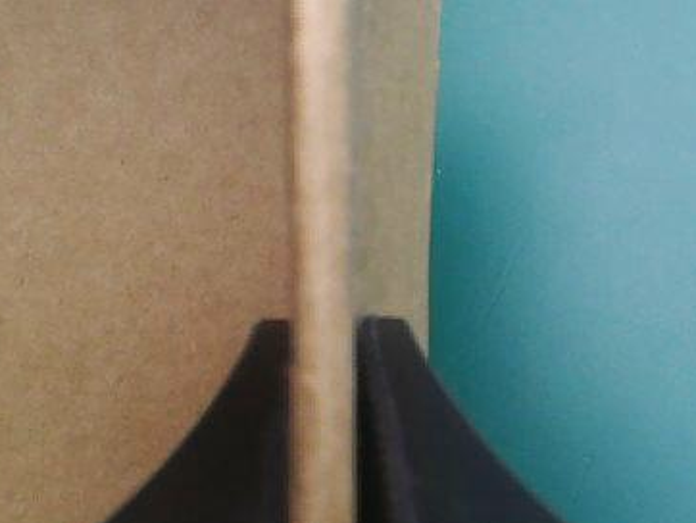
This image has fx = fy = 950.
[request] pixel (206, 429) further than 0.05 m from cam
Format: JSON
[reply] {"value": true}
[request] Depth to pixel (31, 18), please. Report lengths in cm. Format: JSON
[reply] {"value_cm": 16.3}
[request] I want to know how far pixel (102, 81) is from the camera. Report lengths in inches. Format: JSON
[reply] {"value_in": 6.4}
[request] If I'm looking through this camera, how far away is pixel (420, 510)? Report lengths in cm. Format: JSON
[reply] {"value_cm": 8.0}
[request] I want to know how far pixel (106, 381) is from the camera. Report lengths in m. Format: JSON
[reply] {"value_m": 0.170}
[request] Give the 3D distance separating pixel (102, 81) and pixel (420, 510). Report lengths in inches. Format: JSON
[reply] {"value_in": 4.3}
